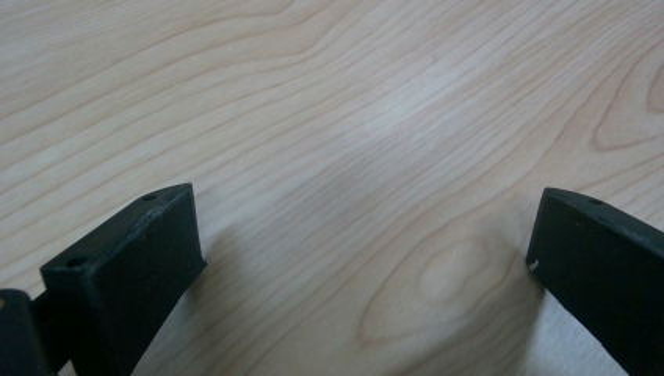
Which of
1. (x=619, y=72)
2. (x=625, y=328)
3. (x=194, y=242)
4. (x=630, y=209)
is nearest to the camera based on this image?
(x=625, y=328)

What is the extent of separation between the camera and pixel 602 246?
0.067 metres

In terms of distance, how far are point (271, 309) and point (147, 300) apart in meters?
0.035

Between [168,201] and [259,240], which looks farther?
[259,240]

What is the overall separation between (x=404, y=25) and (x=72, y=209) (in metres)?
0.137

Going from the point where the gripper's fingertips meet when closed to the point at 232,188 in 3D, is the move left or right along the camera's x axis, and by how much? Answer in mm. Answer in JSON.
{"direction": "left", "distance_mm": 41}

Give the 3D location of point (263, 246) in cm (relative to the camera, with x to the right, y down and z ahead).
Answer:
(-2.0, 1.7, 10.1)

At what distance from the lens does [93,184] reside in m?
0.110

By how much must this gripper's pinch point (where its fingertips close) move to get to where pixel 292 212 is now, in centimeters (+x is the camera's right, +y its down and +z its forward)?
(-2.2, 0.0, -0.8)

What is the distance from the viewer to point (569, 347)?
0.290 ft

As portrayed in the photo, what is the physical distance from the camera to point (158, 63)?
131 millimetres

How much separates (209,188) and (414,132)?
0.232ft

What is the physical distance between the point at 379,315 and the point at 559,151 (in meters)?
0.081

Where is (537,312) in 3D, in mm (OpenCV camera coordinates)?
(56, 34, 92)

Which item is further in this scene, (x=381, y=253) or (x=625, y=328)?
(x=381, y=253)

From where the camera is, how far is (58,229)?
0.104m

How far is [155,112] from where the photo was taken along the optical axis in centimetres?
12.2

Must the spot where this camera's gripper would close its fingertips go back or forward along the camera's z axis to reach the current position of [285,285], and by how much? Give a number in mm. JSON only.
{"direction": "back", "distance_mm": 18}

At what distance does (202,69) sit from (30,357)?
108mm

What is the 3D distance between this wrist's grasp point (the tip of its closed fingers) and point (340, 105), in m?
0.039

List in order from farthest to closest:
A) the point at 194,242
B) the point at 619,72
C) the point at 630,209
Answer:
the point at 619,72 → the point at 630,209 → the point at 194,242

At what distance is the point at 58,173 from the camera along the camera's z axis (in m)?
0.112

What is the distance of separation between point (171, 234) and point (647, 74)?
0.557ft

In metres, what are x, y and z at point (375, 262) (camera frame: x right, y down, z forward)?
(0.012, 0.021, 0.098)

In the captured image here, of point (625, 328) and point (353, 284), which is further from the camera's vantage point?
point (353, 284)

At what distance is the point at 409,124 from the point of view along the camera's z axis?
11.8 centimetres

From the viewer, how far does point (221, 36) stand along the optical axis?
13.7 cm
